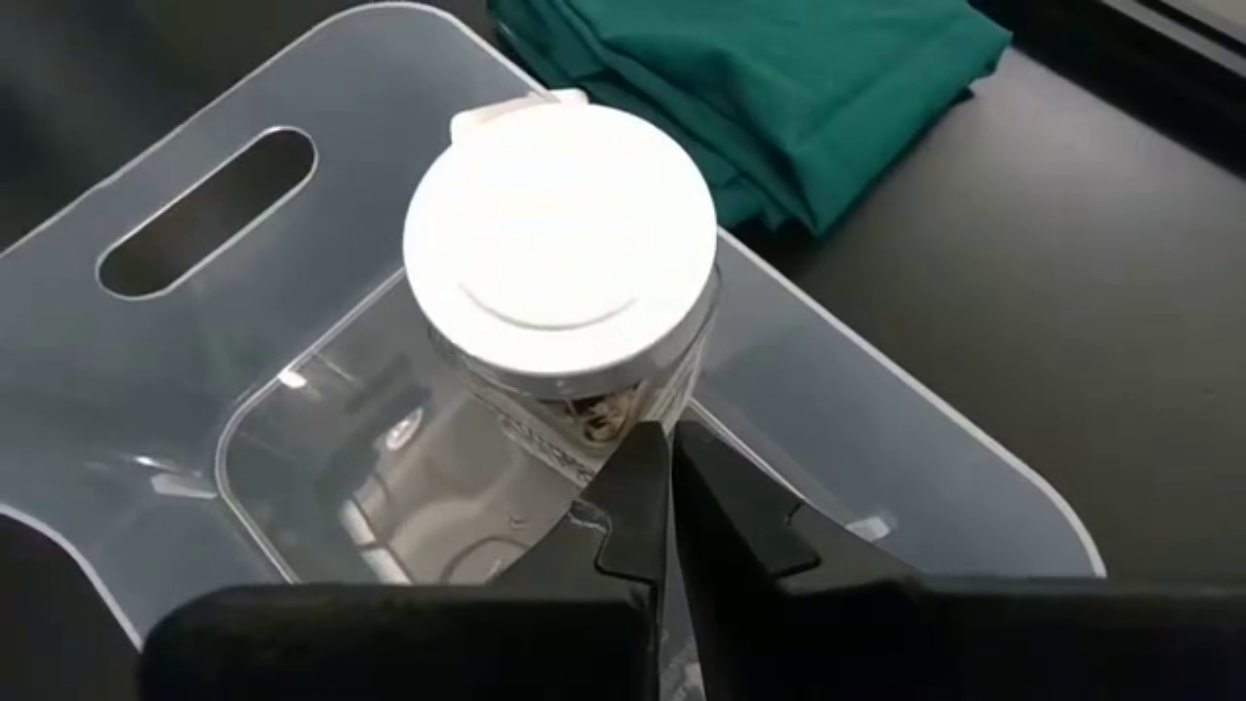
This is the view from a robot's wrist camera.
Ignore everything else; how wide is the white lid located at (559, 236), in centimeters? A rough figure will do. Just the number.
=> 5
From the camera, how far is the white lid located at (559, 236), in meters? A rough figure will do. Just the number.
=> 0.09
